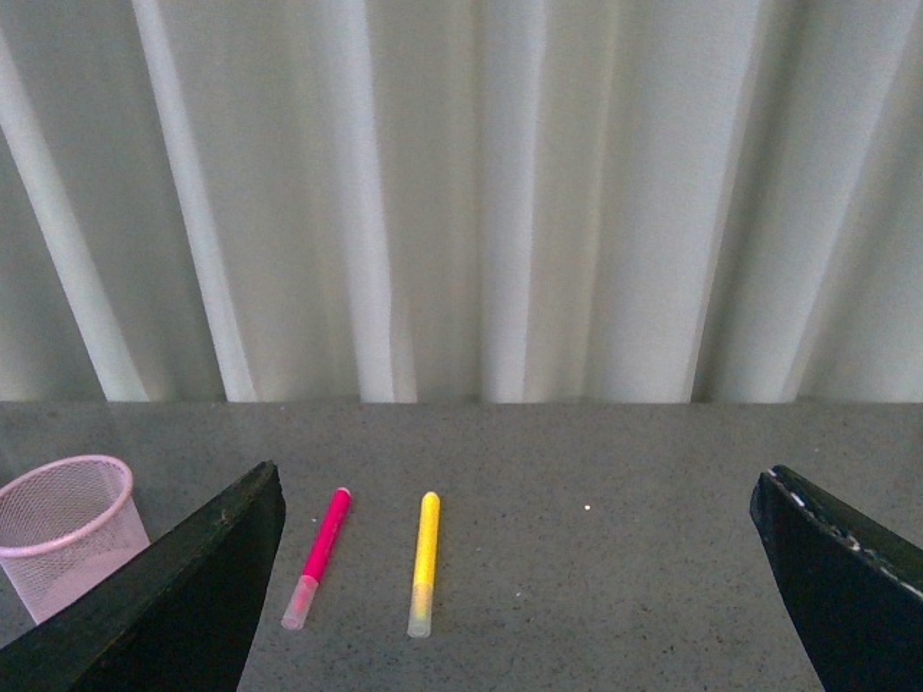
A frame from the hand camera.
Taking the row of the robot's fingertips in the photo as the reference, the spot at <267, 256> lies above it.
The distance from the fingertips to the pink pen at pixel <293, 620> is 37 cm.
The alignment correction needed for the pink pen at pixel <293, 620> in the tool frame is 13 cm to the left and 30 cm down.
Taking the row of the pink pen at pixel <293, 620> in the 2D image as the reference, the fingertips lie above it.
